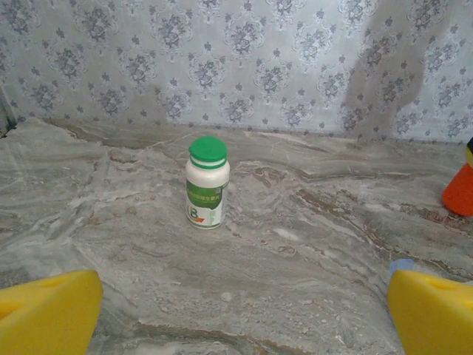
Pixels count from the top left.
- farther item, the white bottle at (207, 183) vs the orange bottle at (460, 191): the orange bottle
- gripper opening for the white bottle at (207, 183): 1.8 inches
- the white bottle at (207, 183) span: 4.5 inches
